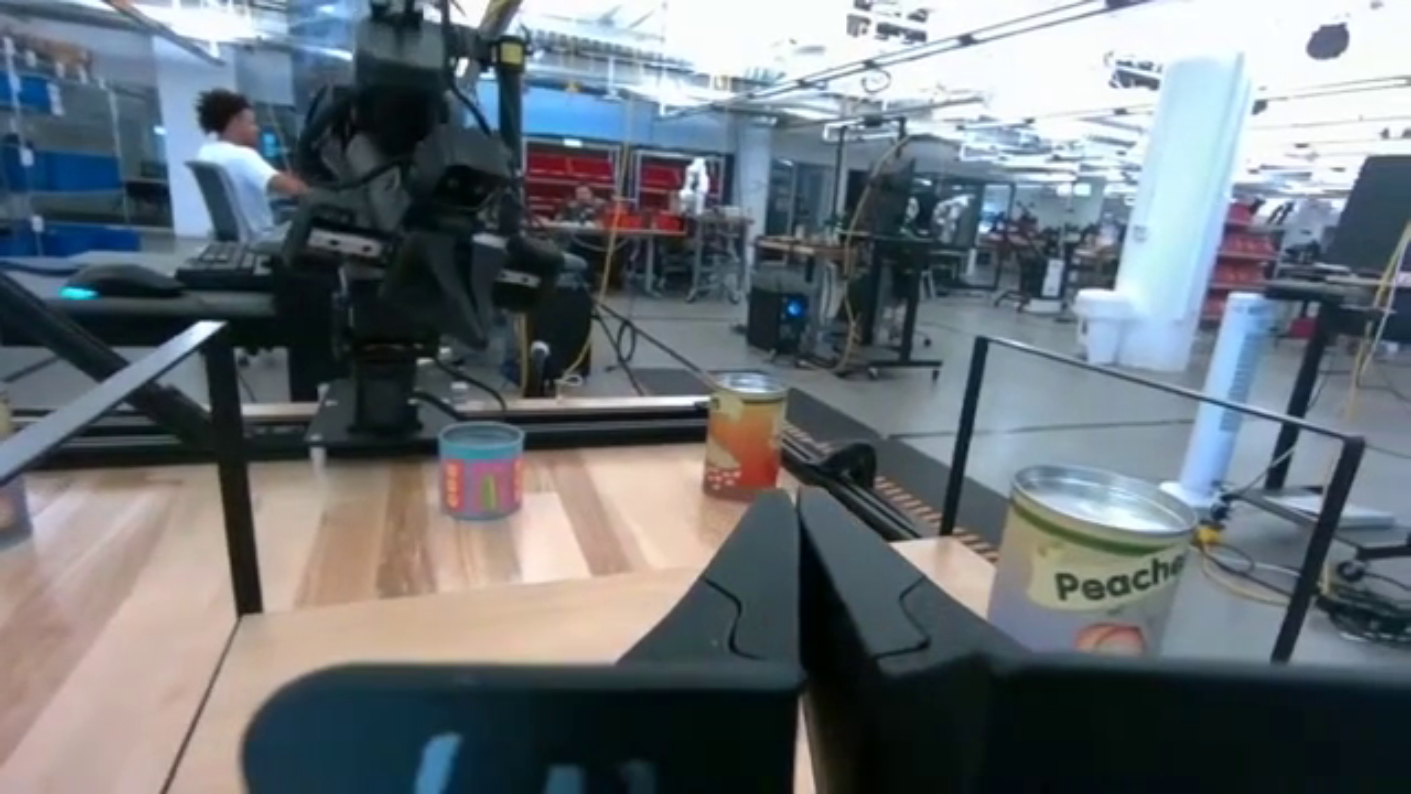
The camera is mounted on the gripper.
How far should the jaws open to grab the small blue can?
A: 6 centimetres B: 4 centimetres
A: 6 centimetres

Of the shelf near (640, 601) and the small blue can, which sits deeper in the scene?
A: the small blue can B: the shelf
A: the small blue can

